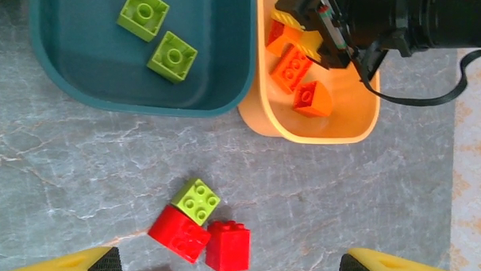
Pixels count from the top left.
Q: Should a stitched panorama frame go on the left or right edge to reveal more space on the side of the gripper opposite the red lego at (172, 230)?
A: right
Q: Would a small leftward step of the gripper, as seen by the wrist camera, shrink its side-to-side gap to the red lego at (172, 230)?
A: yes
